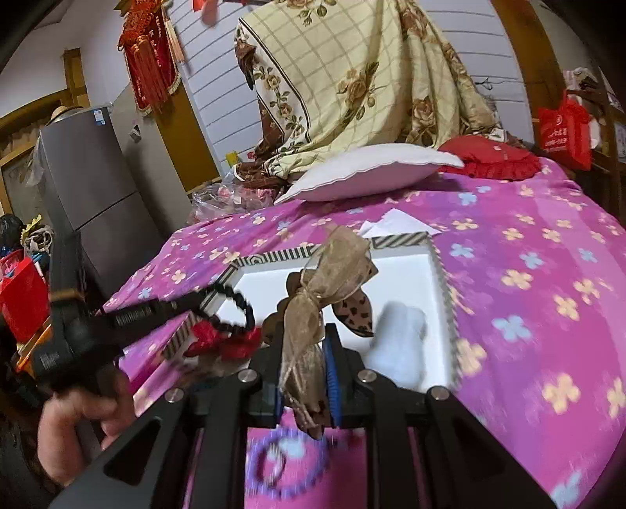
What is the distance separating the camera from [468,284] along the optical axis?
0.789 ft

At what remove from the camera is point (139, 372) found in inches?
10.72

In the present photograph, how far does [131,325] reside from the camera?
136 mm

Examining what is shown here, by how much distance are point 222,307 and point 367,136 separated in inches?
29.16

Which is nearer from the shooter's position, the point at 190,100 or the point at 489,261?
the point at 489,261

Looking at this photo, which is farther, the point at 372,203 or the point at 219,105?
the point at 219,105

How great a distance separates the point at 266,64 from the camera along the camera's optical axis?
0.766m

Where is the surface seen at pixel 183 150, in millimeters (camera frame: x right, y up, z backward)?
(-752, 745, -1267)

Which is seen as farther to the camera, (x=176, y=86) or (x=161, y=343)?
(x=176, y=86)

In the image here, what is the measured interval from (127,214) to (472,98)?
1.902 meters

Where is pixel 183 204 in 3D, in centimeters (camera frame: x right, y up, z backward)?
(-86.0, 46.4, -156.3)

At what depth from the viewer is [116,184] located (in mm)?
1100

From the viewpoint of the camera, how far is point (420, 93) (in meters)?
0.646

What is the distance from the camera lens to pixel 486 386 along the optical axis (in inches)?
5.45

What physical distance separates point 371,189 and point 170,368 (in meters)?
0.532

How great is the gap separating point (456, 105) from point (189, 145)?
144.6cm

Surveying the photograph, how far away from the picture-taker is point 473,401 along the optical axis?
135 millimetres

